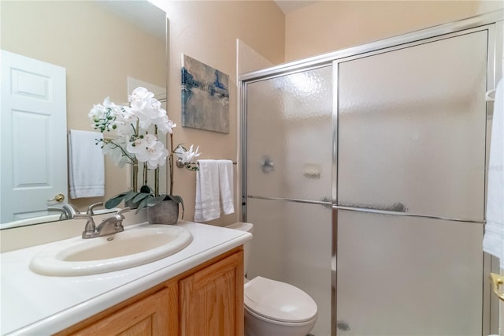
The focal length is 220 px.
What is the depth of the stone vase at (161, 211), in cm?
108.4
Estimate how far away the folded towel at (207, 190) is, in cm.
137.0
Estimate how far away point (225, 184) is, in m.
1.49
